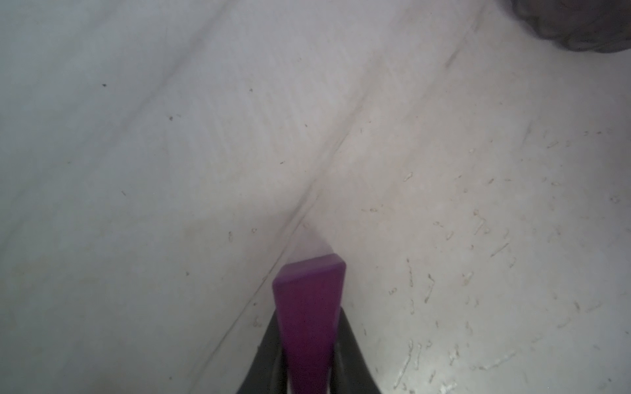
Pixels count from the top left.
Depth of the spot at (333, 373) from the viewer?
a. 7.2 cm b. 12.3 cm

a. 7.2 cm

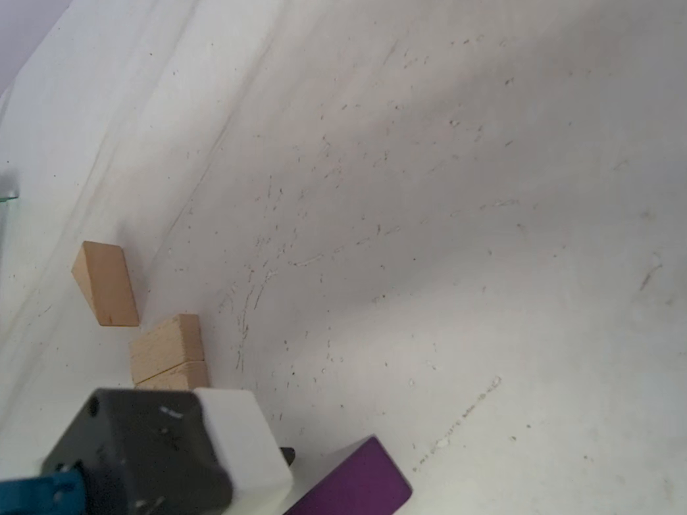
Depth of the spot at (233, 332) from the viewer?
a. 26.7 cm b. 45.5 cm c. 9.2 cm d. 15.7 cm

a. 26.7 cm

